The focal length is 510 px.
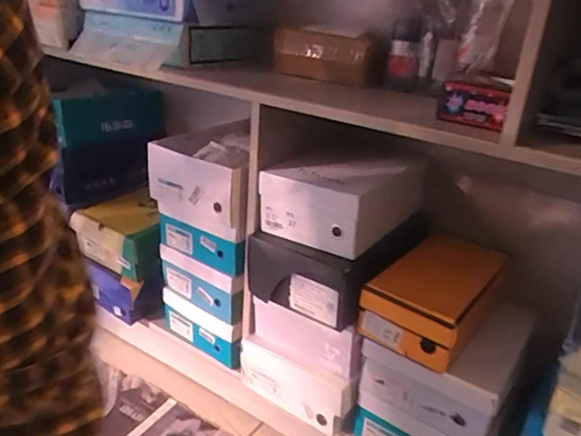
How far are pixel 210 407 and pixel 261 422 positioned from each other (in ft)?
0.409

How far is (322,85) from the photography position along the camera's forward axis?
100.5 cm

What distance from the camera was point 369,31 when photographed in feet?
3.286

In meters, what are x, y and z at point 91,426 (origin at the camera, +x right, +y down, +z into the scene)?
(-0.112, 0.117, 0.285)

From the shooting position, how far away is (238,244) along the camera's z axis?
987 millimetres

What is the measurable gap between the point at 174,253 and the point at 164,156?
0.776ft

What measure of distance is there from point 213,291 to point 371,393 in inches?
15.23

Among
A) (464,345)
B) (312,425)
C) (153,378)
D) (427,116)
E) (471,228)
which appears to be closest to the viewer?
(427,116)

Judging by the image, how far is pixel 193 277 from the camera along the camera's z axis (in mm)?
1122

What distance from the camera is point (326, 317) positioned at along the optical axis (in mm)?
887

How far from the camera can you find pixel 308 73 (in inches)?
40.94

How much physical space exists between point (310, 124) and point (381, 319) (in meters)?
0.476

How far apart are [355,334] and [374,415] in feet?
0.524

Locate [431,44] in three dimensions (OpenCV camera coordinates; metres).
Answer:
(0.247, -0.304, 0.887)

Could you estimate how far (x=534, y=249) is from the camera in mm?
1049

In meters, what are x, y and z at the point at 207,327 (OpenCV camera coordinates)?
(-0.184, 0.243, 1.132)

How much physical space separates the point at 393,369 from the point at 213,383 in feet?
1.594

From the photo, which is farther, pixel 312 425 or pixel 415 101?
pixel 312 425

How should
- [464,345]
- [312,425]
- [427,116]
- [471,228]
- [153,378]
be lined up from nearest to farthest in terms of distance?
1. [427,116]
2. [464,345]
3. [312,425]
4. [471,228]
5. [153,378]

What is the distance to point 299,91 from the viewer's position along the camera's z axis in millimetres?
1051

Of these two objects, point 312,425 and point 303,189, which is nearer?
point 303,189

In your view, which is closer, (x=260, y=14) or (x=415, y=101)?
(x=415, y=101)

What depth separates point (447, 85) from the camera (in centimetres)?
75.1
